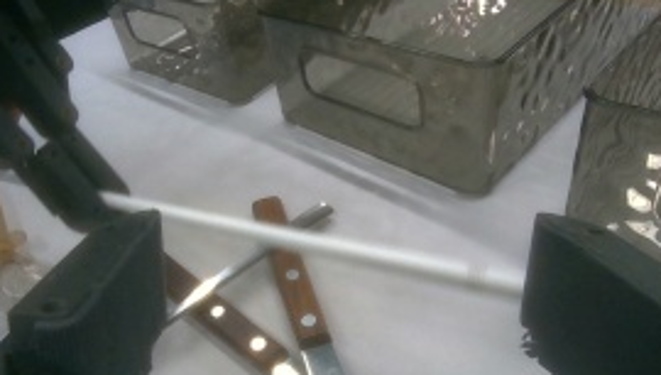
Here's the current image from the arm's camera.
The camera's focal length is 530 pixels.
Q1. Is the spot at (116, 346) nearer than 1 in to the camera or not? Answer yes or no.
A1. no

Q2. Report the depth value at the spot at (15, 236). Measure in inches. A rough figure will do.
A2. 12 in

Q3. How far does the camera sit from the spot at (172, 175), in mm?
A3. 330 mm

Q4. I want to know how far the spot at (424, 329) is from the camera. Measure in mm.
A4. 223 mm

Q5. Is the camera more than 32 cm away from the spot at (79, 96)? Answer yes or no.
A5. yes

